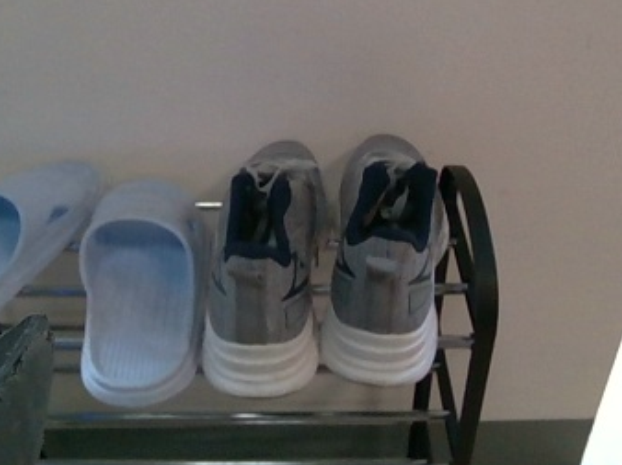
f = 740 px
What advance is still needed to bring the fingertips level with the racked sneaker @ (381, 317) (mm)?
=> 306 mm
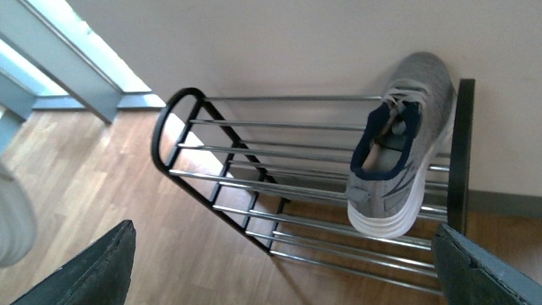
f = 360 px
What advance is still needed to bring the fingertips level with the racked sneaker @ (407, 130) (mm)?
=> 268 mm
